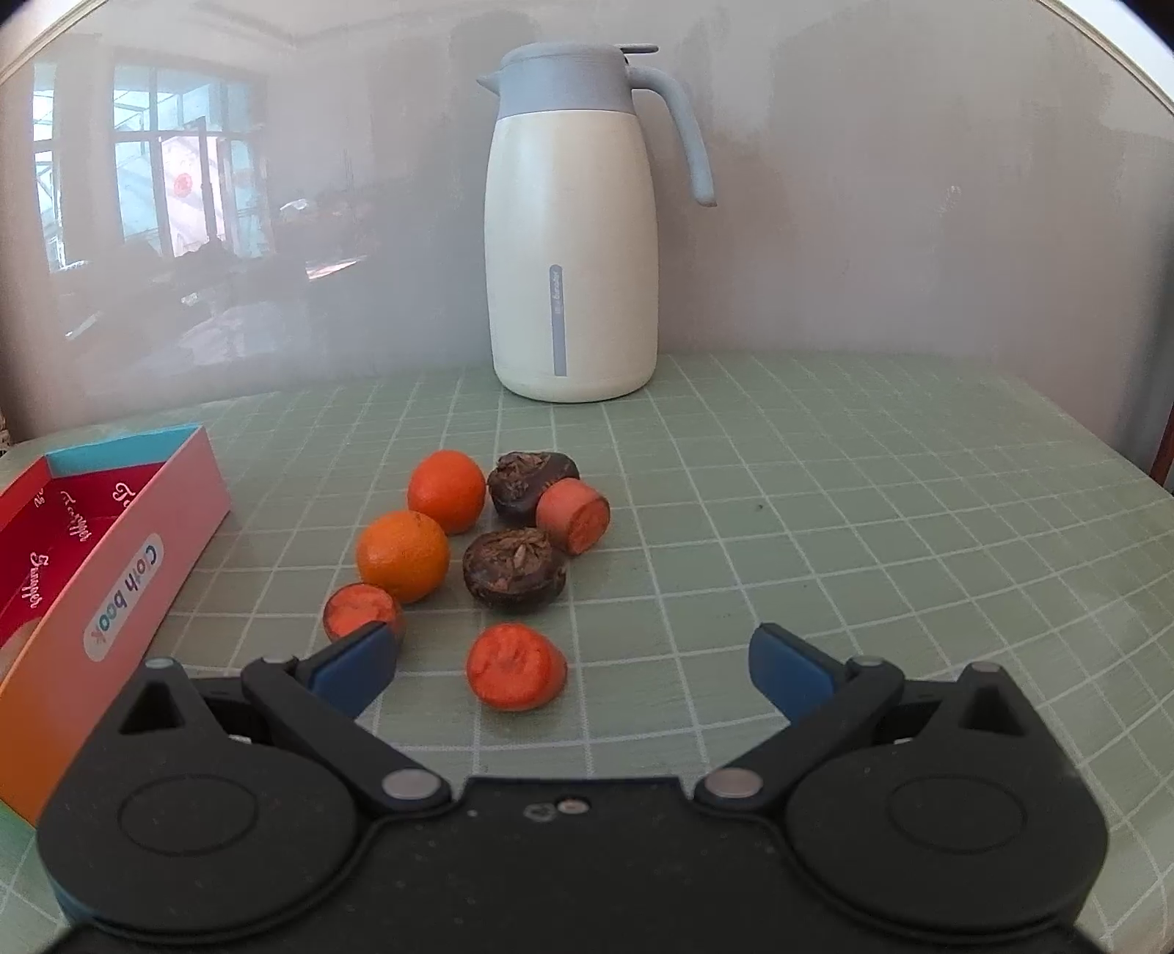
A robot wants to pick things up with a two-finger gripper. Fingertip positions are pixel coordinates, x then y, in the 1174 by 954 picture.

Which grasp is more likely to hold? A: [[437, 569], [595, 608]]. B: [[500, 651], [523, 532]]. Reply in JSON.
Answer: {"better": "A", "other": "blocked"}

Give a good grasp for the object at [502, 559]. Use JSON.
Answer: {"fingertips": [[439, 567], [597, 602]]}

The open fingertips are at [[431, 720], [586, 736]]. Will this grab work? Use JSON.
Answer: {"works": false, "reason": "slips"}

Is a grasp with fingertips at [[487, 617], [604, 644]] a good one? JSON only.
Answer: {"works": false, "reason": "misses"}

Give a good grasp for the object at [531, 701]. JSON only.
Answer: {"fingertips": [[445, 680], [591, 693]]}

